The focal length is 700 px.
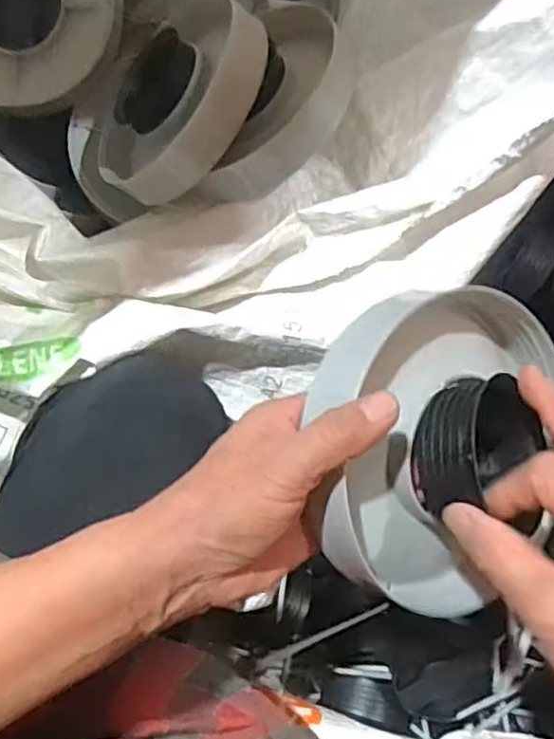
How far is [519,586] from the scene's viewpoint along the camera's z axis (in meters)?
0.27

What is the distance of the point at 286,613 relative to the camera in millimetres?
542

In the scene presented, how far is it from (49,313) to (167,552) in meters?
0.23

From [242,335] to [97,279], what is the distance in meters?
0.11

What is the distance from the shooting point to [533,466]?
0.28 m

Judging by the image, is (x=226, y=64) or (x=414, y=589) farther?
(x=226, y=64)

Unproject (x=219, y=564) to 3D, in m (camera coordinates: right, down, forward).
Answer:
(-0.024, 0.081, 0.287)

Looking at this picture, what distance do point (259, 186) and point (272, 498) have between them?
0.961ft

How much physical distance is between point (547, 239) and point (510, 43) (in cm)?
13.7

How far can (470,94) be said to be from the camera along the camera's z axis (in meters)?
0.48

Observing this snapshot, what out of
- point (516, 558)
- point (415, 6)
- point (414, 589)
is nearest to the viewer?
point (516, 558)

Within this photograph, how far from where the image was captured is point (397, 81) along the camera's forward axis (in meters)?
0.48

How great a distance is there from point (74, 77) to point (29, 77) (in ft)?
0.12

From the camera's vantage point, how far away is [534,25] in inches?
17.91

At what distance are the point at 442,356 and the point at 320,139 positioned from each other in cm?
21.2

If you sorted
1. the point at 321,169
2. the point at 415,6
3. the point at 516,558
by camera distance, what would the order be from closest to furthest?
the point at 516,558
the point at 321,169
the point at 415,6

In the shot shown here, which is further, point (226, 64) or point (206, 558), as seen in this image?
point (226, 64)

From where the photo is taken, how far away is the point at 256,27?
1.557 feet

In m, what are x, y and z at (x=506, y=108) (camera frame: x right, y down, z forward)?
(0.154, -0.176, 0.480)

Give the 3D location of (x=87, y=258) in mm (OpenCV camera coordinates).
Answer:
(-129, -75, 472)

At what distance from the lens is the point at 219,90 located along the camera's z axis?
45.8cm

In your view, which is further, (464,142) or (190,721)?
(464,142)

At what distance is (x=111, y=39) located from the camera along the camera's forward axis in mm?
564
